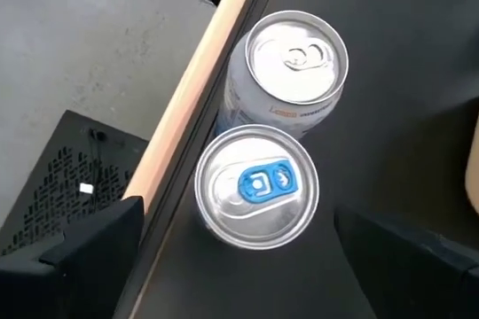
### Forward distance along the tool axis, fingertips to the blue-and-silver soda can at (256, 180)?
10 mm

